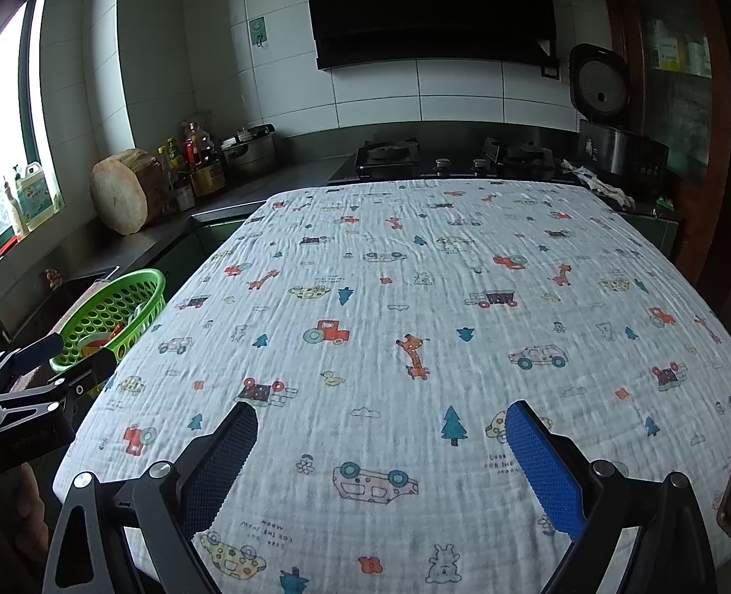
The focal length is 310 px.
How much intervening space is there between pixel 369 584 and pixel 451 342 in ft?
0.67

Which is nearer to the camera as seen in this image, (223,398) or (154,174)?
(223,398)

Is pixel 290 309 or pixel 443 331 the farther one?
pixel 290 309

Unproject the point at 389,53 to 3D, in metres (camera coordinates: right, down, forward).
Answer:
(0.073, -0.876, 0.875)

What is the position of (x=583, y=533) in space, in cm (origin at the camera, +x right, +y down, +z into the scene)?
(4.3, 4.6, 3.7)

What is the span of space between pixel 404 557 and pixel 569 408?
158mm

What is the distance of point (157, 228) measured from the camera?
822mm

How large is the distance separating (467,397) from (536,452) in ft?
0.48

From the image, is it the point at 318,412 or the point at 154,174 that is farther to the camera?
the point at 154,174

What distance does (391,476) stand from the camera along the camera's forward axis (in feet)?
0.58

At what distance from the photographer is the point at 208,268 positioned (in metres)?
0.46

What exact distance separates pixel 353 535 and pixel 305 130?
4.339ft

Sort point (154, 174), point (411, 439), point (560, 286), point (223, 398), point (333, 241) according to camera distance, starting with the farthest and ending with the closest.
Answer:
point (154, 174) → point (333, 241) → point (560, 286) → point (223, 398) → point (411, 439)

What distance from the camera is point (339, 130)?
1123mm

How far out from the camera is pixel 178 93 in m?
0.95

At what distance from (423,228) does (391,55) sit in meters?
0.87

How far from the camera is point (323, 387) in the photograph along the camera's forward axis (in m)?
0.25

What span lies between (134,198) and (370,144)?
2.649ft

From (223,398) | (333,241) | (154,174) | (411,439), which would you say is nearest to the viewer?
(411,439)

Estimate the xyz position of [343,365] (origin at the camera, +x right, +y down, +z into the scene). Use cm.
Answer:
(-1.9, 5.8, 26.2)

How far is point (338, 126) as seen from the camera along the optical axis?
112.7 cm

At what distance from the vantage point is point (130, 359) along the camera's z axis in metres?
0.30

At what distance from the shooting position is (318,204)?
2.078ft
